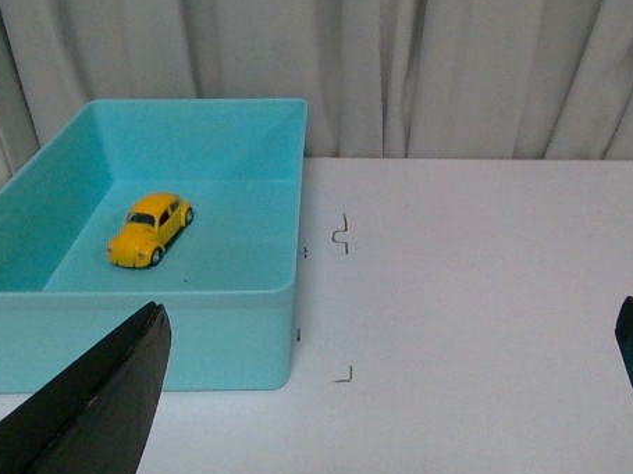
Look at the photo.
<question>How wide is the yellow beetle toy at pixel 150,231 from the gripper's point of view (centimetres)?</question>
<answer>4.5 centimetres</answer>
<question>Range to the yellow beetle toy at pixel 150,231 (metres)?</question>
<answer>0.499 metres</answer>
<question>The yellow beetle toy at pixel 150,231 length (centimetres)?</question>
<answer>8.3 centimetres</answer>
